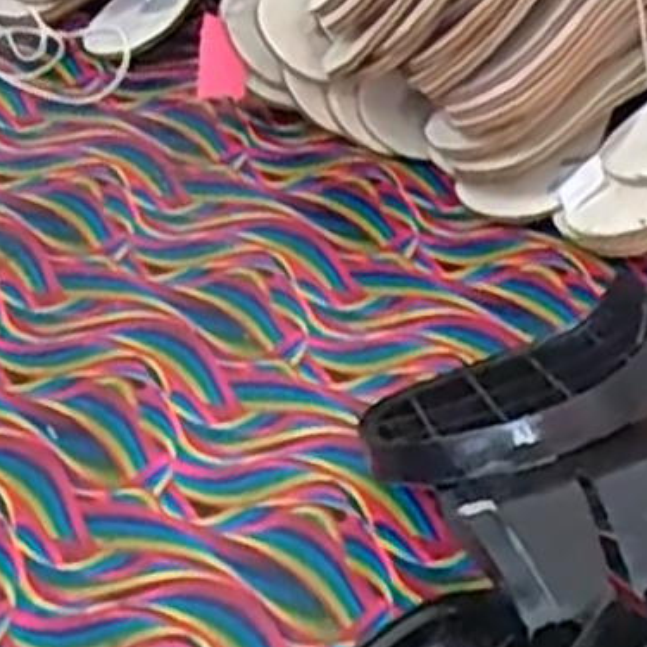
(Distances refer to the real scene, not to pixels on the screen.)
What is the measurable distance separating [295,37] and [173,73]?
0.072 meters

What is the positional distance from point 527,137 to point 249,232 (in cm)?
13.1

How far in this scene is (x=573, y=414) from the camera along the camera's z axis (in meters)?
0.403

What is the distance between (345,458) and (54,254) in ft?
0.564

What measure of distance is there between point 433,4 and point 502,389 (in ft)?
0.588

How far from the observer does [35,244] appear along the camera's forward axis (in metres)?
0.555

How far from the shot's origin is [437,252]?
55.7cm

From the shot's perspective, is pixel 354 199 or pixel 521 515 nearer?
pixel 521 515

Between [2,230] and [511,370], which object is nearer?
[511,370]

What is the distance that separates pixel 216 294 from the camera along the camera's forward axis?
1.754 ft

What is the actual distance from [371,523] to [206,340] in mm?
112

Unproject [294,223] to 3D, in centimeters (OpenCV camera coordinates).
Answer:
(-1.3, -4.6, 56.6)

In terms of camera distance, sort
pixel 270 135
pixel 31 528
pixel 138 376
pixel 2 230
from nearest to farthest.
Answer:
1. pixel 31 528
2. pixel 138 376
3. pixel 2 230
4. pixel 270 135

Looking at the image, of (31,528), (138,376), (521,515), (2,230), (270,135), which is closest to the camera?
(521,515)

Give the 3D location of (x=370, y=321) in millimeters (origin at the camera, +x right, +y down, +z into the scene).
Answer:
(20, -1, 526)

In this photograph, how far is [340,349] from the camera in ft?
1.685

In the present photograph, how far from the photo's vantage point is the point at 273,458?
18.62 inches

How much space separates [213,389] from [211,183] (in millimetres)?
127

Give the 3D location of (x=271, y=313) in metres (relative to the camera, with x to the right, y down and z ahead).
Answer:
(-0.022, -0.005, 0.530)

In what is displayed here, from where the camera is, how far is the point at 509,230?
56.6 cm

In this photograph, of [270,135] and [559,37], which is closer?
[559,37]

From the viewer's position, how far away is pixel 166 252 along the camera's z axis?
55.4cm

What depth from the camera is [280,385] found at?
499 millimetres
